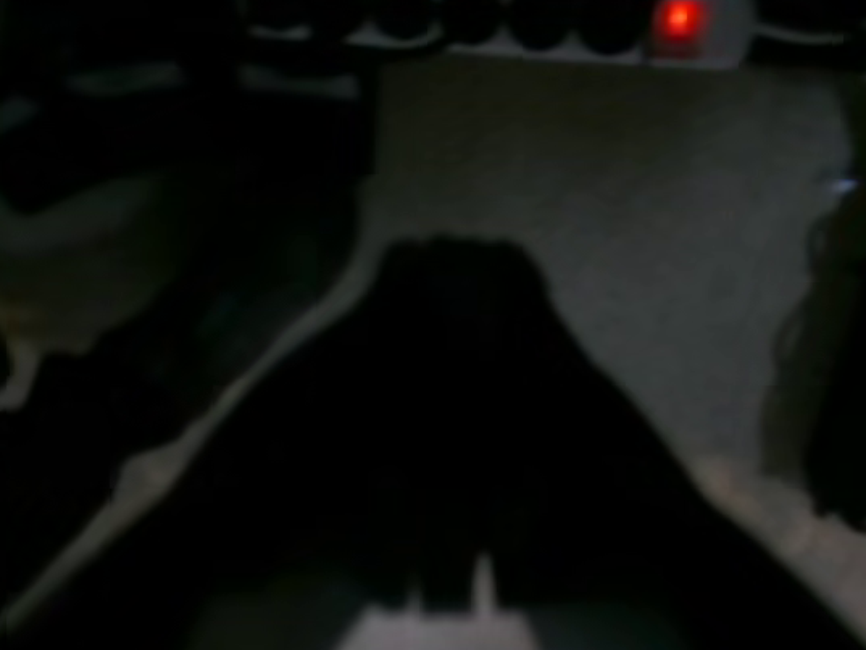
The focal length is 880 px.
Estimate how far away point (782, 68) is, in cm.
58.7
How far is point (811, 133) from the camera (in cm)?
60.4
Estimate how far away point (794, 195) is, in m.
0.63
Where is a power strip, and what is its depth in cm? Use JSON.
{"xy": [529, 13], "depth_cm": 52.7}
